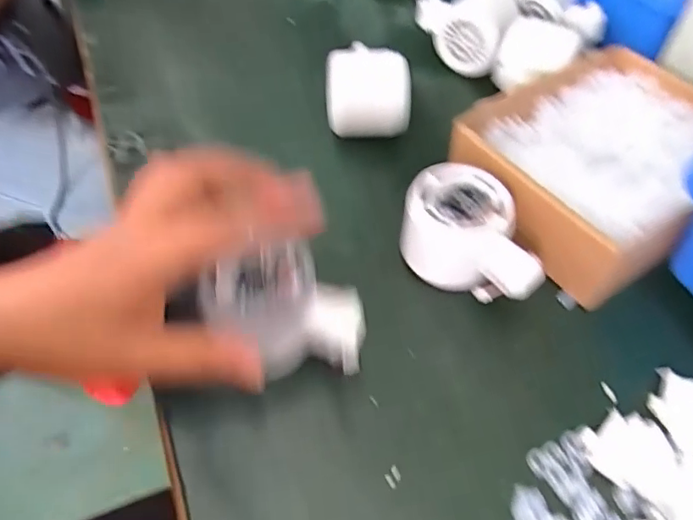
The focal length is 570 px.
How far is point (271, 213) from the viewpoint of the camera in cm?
27.5

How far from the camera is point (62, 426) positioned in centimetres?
102.1

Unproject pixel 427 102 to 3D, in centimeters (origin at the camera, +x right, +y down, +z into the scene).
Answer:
(7.6, -14.7, 52.8)

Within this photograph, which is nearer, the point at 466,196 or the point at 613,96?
the point at 466,196

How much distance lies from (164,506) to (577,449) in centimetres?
30.1

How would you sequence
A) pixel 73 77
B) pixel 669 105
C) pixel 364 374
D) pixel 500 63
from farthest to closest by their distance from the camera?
pixel 73 77 > pixel 500 63 > pixel 669 105 > pixel 364 374

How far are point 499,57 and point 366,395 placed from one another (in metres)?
0.293

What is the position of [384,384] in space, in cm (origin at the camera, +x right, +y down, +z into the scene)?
(2.0, 6.6, 30.0)

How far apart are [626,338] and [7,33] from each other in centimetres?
71.3

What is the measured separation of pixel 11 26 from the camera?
65.9 centimetres

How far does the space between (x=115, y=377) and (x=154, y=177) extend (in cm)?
10.1

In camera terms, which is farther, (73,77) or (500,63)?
(73,77)

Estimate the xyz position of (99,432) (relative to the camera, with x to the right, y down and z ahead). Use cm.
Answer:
(-45.0, 31.4, 103.0)

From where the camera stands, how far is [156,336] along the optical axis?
269mm

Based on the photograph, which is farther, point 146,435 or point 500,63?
point 146,435

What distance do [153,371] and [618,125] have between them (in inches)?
13.65

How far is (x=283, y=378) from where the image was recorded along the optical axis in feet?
0.970

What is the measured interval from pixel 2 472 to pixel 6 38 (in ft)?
2.420

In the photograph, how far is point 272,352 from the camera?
0.287 metres

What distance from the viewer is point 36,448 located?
100.4 centimetres

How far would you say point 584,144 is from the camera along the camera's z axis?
0.394 meters

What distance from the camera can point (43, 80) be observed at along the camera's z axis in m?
0.684

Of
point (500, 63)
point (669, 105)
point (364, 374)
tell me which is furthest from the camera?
point (500, 63)
